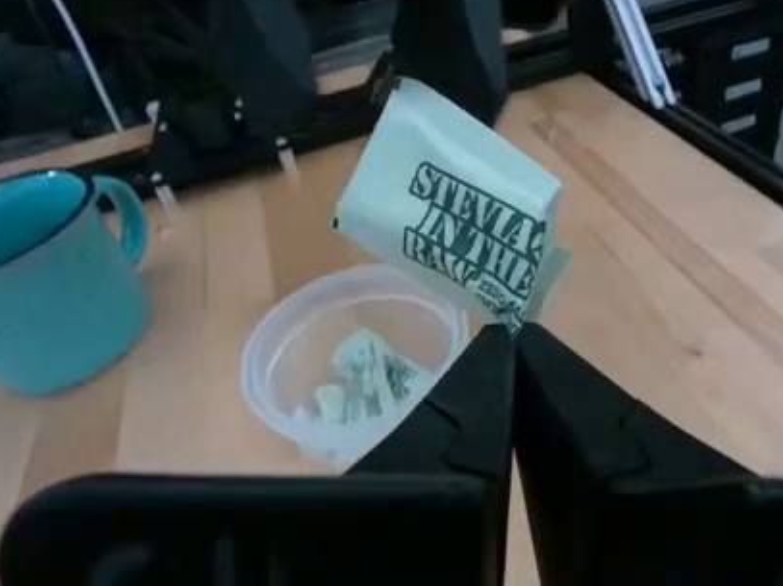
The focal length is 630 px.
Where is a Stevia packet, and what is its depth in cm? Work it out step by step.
Location: (454, 221)
Endpoints: (366, 150), (563, 267)
Size in the image = sqrt((563 - 366)**2 + (267 - 150)**2) = 229 px
True size ~ 4.3 cm
Depth = focal length * true size / size in the image = 630 * 4.3 / 229 = 11.8 cm
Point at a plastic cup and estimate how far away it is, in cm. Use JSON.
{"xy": [339, 362], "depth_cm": 32.7}
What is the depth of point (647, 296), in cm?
36.0
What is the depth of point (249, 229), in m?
0.479
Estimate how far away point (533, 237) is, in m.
0.111
